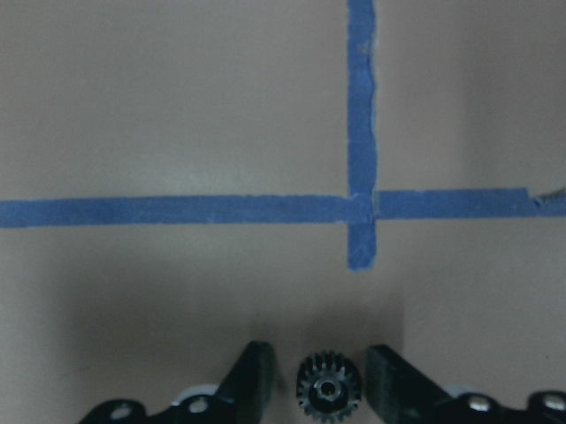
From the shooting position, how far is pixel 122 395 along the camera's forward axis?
0.16m

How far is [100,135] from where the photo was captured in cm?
14.6

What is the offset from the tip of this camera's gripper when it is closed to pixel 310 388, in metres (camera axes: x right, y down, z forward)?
(-0.004, 0.002, -0.020)

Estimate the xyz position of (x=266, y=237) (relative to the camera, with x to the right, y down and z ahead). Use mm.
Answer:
(-7, 8, 146)

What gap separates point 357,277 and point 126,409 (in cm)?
8.2

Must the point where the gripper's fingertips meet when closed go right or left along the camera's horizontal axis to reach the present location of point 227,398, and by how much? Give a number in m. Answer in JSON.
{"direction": "left", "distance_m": 0.028}

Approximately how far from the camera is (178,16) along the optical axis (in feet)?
0.46

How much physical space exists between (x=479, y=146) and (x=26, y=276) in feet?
0.56

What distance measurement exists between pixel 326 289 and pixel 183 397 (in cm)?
6.8

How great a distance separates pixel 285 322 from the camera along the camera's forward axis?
149mm

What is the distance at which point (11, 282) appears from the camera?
0.506 feet

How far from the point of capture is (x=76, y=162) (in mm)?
148

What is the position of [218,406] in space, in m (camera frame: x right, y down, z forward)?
(-0.018, 0.051, 0.108)

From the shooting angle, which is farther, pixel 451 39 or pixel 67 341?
pixel 67 341

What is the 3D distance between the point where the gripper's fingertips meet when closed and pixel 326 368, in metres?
0.02

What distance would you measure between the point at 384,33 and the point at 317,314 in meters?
0.10

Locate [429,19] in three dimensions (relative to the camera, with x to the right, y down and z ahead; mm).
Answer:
(47, -64, 134)

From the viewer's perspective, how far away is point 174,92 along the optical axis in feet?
0.47

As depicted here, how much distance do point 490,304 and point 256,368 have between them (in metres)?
0.08

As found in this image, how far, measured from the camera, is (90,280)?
0.15 meters

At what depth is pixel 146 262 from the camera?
150mm

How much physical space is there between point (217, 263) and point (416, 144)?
8.1 cm
